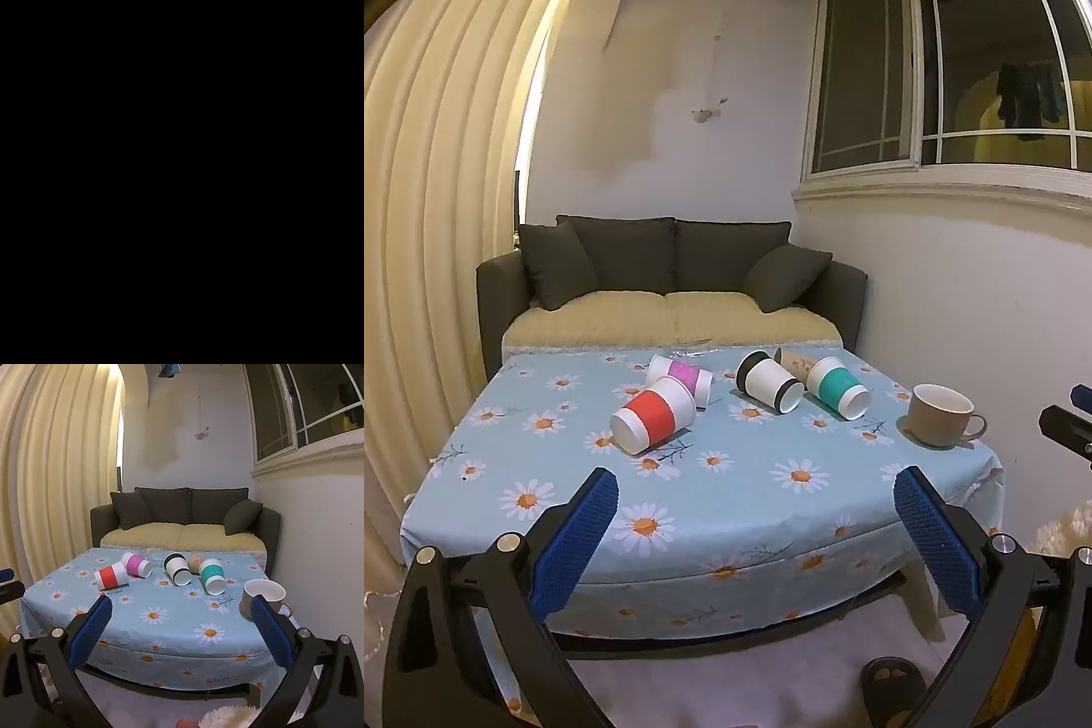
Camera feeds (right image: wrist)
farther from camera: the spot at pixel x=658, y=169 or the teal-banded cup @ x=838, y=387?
the spot at pixel x=658, y=169
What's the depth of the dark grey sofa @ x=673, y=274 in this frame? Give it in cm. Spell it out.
one hundred fifty-three centimetres
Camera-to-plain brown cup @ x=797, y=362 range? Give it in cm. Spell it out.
fifty-eight centimetres
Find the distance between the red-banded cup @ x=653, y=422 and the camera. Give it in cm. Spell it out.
forty centimetres
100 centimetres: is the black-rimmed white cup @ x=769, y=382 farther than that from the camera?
no
